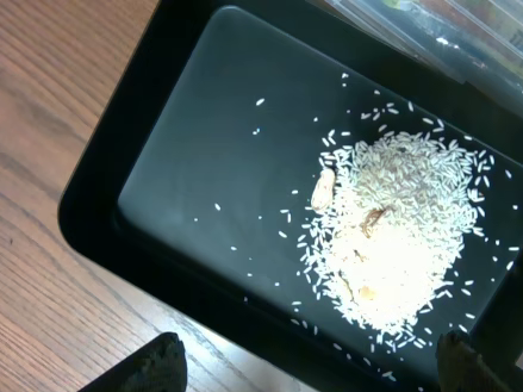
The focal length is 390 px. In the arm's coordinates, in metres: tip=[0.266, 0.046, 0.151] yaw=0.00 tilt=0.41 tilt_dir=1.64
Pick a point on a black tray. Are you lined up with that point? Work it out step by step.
Black tray: at (187, 161)
Spot straight below the gripper: (313, 256)
Offset right in the picture ≈ -0.084 m
Offset up in the picture ≈ 0.062 m
Picture right, in the arm's axes = (cos(yaw), sin(yaw)) = (cos(0.00), sin(0.00)) = (1.000, 0.000)
Picture up, in the arm's axes = (-sin(yaw), cos(yaw)) = (0.000, 1.000)
Move = offset right × picture right + offset up × picture up = -0.084 × (1.000, 0.000) + 0.062 × (0.000, 1.000) = (-0.084, 0.062) m
Target = tip + move = (0.266, 0.046) + (-0.084, 0.062) = (0.182, 0.108) m
Distance to move = √((-0.084)² + 0.062²) = 0.104 m
Lined up (within 0.02 m)? 0.104 ≥ 0.02, so no
